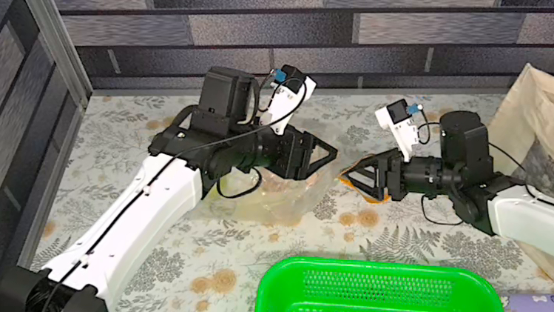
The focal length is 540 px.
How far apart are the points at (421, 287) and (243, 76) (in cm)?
46.3
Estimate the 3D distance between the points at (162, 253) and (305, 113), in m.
0.432
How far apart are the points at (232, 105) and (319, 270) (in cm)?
33.9
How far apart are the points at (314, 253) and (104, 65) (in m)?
0.653
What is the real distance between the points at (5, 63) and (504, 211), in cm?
87.9
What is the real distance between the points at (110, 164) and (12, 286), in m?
0.683
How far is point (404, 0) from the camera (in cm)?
109.7
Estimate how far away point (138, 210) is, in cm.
52.6
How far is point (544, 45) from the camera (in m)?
1.189
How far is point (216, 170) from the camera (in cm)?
61.6
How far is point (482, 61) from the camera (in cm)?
122.0
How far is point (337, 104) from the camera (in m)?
1.220
